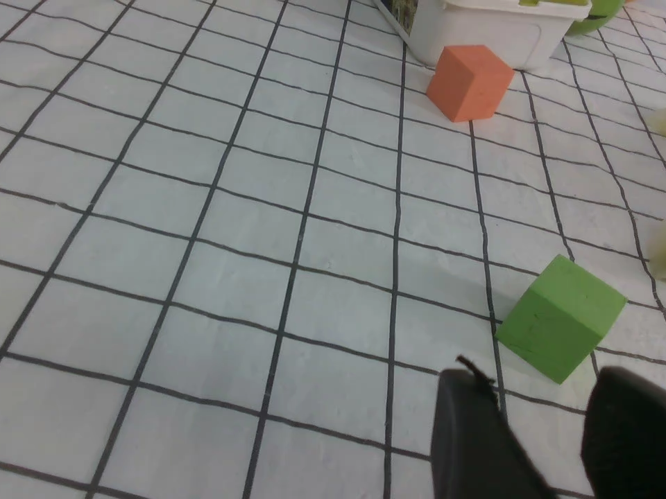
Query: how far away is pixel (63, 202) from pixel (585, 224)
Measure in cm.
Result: approximately 28.7 cm
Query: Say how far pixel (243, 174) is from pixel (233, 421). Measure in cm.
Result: approximately 14.4 cm
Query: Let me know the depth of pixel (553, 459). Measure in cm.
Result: approximately 25.3 cm
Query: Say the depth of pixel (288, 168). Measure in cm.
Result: approximately 33.9 cm
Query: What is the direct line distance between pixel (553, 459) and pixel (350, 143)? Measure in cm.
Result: approximately 20.3 cm
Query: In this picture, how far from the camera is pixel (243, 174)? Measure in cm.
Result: approximately 32.6 cm
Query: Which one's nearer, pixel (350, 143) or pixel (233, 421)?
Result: pixel (233, 421)
